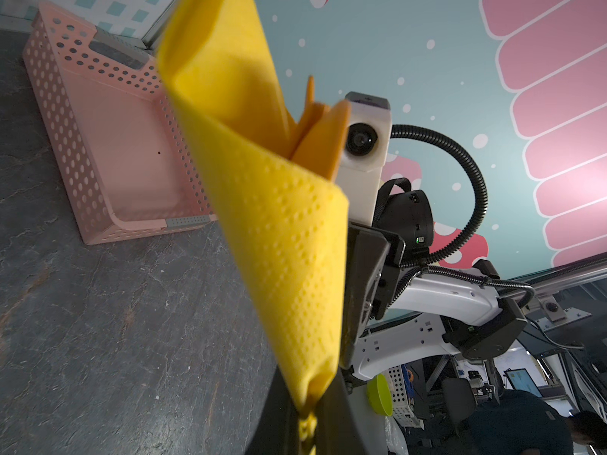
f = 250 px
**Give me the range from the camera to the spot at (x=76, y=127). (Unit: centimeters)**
30.1 cm

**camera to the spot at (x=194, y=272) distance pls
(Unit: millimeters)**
452 mm

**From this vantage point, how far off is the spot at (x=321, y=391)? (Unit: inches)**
2.7 in

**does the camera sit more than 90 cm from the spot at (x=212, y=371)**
Nope

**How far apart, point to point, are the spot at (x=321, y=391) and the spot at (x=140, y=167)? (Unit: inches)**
19.0 in

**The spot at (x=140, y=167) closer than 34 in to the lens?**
Yep

